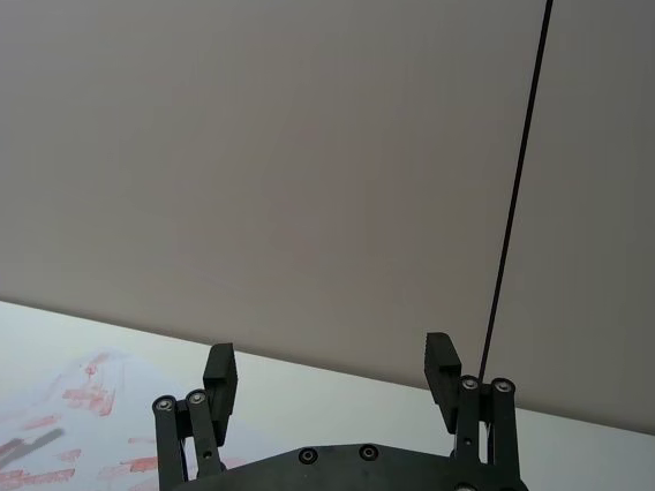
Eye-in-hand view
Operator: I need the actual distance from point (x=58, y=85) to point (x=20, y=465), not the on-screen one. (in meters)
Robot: 0.353 m
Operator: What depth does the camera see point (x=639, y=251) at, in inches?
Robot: 13.9 in
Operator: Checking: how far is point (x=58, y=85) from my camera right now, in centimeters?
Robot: 44.8 cm
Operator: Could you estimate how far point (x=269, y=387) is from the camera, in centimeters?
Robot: 46.6 cm
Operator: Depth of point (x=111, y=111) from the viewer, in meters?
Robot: 0.443 m
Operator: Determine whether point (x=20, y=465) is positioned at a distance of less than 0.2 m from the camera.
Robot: No
